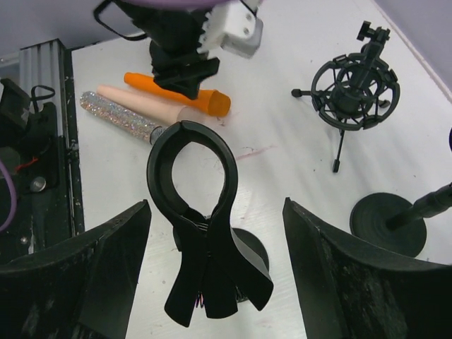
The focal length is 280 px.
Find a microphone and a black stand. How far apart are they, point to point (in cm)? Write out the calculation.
Microphone: pixel (352, 104), depth ≈ 31.6 cm
Black stand: pixel (385, 219), depth ≈ 42.4 cm
Gap in the image plane ≈ 18.1 cm
Depth gap = 42.4 − 31.6 = 10.8 cm
Straight-line distance = √(gap in the image plane² + depth gap²) = √(18.1² + 10.8²) = 21.1 cm
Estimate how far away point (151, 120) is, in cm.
52.5
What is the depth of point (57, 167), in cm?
51.9
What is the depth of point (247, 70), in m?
0.582
